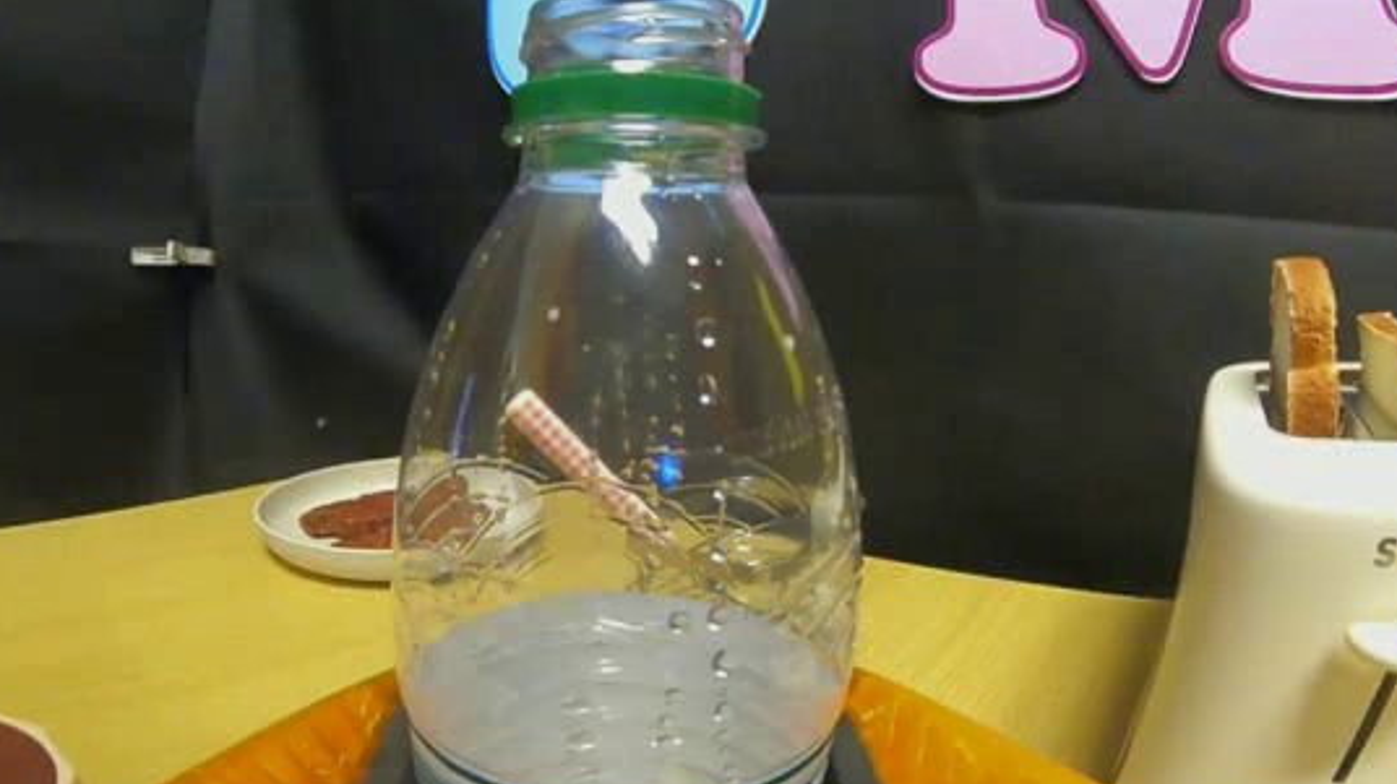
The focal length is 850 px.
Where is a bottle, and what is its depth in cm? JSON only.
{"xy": [632, 467], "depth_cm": 9.3}
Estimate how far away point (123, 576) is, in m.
0.47
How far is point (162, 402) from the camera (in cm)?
100.3
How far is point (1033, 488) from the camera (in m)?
0.48
